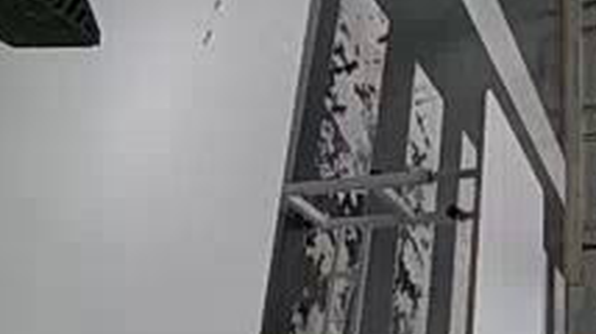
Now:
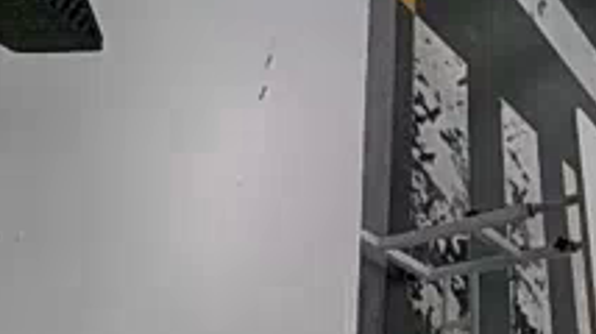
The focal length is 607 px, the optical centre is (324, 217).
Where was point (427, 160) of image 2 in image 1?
[338, 111]
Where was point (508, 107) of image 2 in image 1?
[421, 71]
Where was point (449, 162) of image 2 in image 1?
[359, 117]
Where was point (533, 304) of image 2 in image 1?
[416, 263]
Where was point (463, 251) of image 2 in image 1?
[360, 205]
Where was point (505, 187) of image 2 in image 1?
[407, 149]
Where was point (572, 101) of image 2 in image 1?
[481, 76]
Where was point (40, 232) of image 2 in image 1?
out of view
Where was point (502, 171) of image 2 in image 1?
[407, 133]
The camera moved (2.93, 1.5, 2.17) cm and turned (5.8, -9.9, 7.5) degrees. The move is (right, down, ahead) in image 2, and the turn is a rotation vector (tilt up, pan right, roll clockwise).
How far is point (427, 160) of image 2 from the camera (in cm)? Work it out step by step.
Match in image 1: (338, 111)
Lens distortion: small
Without the rotation = (338, 111) rotated by (-5.8, 9.9, -7.5) degrees = (433, 164)
Disparity in x = 433 - 427 = 6 px, too small to triangulate
Depth by eye ≈ 223.7 cm
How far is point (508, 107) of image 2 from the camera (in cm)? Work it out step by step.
Match in image 1: (421, 71)
Lens distortion: small
Without the rotation = (421, 71) rotated by (-5.8, 9.9, -7.5) degrees = (513, 112)
Disparity in x = 513 - 508 = 5 px, too small to triangulate
Depth by eye ≈ 295.1 cm
